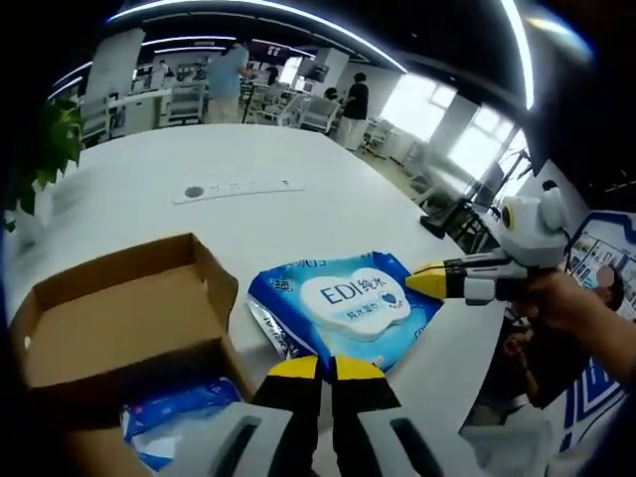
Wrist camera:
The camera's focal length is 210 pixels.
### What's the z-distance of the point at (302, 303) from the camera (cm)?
15.1

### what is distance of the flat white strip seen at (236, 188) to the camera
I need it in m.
0.391

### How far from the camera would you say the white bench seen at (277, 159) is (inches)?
21.8

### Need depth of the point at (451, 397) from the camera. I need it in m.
0.232

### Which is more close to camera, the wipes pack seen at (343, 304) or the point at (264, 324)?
wipes pack seen at (343, 304)

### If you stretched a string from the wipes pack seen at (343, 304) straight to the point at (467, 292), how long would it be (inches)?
4.7

